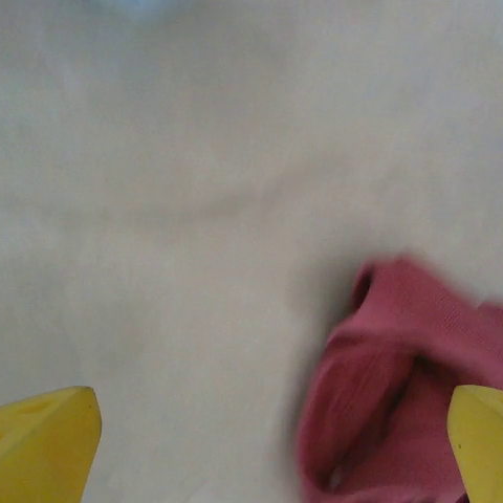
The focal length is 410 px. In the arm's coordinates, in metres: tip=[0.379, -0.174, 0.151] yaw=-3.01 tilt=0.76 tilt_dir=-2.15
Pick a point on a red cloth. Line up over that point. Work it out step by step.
Red cloth: pixel (362, 429)
Where the gripper would land: (134, 346)
Gap right in the picture ~ 0.131 m
Gap up in the picture ~ -0.058 m
Picture right, in the arm's axes = (cos(yaw), sin(yaw)) = (cos(-3.01), sin(-3.01)) = (-0.991, -0.131)
Picture up, in the arm's axes = (-sin(yaw), cos(yaw)) = (0.131, -0.991)
Move = gap right * picture right + gap up * picture up = 0.131 * (-0.991, -0.131) + (-0.058) * (0.131, -0.991) = (-0.137, 0.040) m
New position = tip + move = (0.379, -0.174) + (-0.137, 0.040) = (0.242, -0.134) m
Length of the move = sqrt((-0.137)**2 + 0.040**2) = 0.143 m
Lined up before moving (within 0.02 m)? 0.143 >= 0.02, so no
